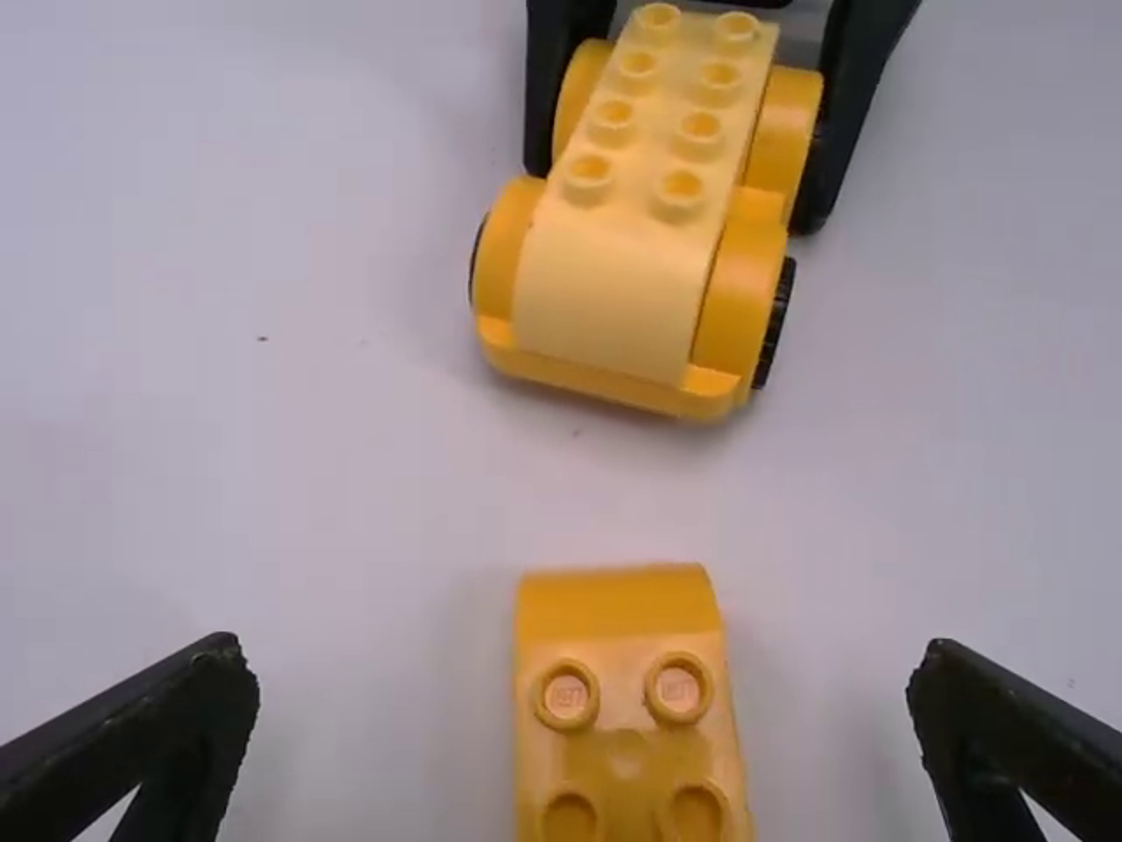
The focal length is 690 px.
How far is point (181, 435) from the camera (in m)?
0.144
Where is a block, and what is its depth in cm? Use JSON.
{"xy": [623, 756], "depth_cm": 9.4}
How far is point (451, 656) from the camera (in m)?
0.121
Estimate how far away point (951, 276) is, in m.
0.160
